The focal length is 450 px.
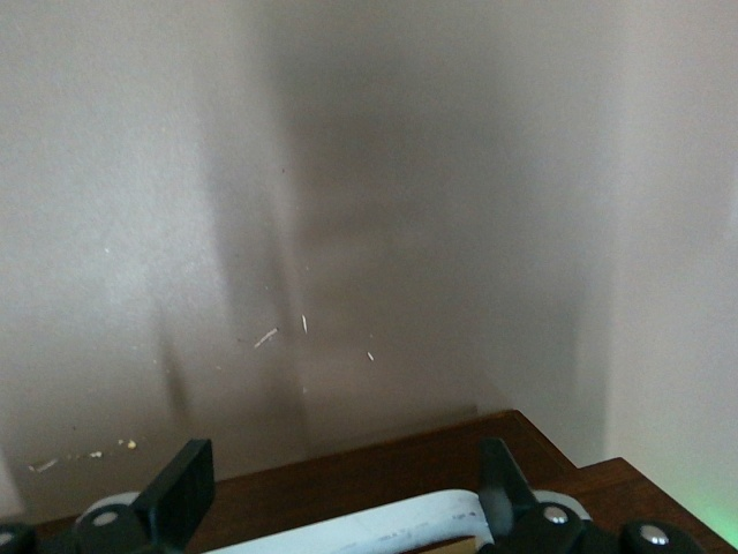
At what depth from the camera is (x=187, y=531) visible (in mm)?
131

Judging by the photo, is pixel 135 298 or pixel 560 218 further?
pixel 560 218

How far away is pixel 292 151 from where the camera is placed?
0.246 m

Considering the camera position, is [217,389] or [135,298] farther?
[217,389]

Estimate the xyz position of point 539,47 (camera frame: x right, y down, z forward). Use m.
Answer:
(0.099, -0.139, 0.263)

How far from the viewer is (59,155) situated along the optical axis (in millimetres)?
220

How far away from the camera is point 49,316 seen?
236mm

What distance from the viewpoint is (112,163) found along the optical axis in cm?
22.7

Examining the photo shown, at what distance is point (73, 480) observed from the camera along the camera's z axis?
0.259 meters

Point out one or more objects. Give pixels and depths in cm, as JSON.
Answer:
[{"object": "white handle", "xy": [381, 529], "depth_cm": 13.7}]

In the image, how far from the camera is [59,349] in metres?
0.241

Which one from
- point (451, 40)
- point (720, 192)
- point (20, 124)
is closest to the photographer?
point (20, 124)

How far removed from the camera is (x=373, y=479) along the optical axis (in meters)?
0.259

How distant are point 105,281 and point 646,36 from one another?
35.2 cm

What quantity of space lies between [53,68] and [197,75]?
0.065 m

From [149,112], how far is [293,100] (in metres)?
0.073

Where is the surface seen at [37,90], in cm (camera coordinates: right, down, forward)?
(-16.0, -9.2, 21.2)

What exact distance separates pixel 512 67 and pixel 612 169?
0.098 m
